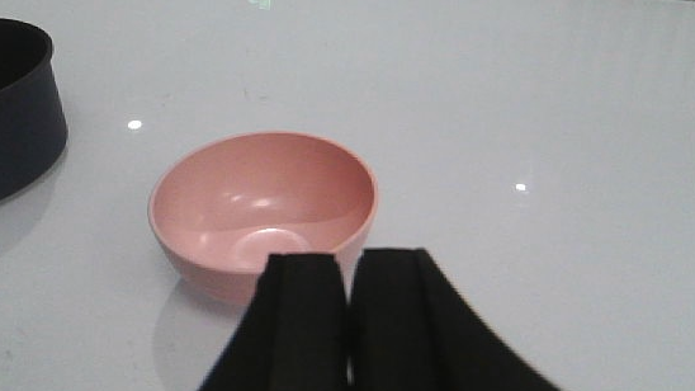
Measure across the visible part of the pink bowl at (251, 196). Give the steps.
Physical size: about 12.9 cm
Opposite edges: (162, 245), (371, 176)
Size in pixels = sqrt((371 - 162)^2 + (245 - 176)^2) = 220 px
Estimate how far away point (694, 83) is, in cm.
61.5
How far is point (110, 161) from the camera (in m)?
0.50
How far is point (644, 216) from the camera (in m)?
0.44
